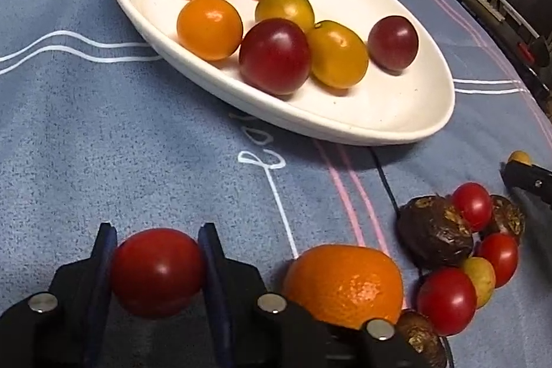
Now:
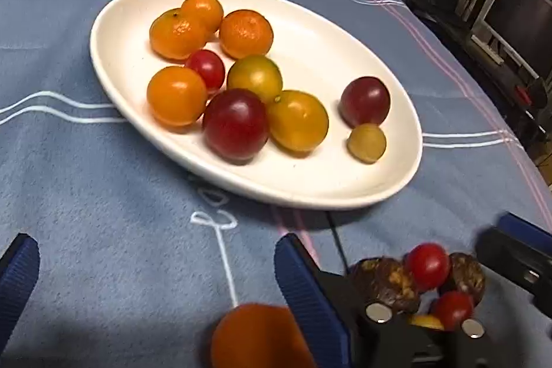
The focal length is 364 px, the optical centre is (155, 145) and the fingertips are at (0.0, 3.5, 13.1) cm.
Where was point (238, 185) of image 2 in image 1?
[294, 116]
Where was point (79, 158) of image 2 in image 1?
[107, 98]
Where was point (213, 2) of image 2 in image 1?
out of view
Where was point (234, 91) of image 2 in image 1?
[273, 20]
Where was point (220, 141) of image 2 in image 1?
[262, 74]
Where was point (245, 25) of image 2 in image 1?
out of view
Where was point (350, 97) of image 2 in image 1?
[378, 37]
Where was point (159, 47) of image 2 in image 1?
out of view
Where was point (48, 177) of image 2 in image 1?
[74, 121]
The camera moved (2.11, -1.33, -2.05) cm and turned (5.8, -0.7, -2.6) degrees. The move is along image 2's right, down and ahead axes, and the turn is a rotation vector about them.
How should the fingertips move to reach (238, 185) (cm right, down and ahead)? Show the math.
Match in image 1: (294, 116)
Lens distortion: too large to triangulate
Depth ≈ 16.0 cm
Right of the camera = (x - centre x) * depth / focal length = (238 - 155) * 16.0 / 364 = 3.6 cm
Down from the camera = (y - centre y) * depth / focal length = (185 - 145) * 16.0 / 364 = 1.8 cm
Offset = (right, down, depth) - fingertips = (3.6, 1.8, 16.0) - (0.0, 3.5, 13.1) = (3.6, -1.7, 2.9) cm
Is that point where the fingertips would close? no
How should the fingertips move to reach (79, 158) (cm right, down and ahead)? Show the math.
Match in image 1: (107, 98)
Lens distortion: small
Corrected for the turn = (107, 98) rotated by (-5.8, 0.7, 2.6) degrees = (113, 133)
Parallax in x = 113 - 79 = 34 px
Pixels from centre = 113 - 155 = -42 px
Depth = (focal length * move right - pixels from centre * move ahead) / parallax = (364 * 2.11 - (-42) * (-2.05)) / 34 = (768.04 - 86.1) / 34 = 681.94 / 34 = 20.1 cm
Right of the camera = (x - centre x) * depth / focal length = (79 - 155) * 20.1 / 364 = -4.2 cm
Down from the camera = (y - centre y) * depth / focal length = (158 - 145) * 20.1 / 364 = 0.7 cm
Offset = (right, down, depth) - fingertips = (-4.2, 0.7, 20.1) - (0.0, 3.5, 13.1) = (-4.2, -2.8, 7.0) cm
Is that point where the fingertips would close? no
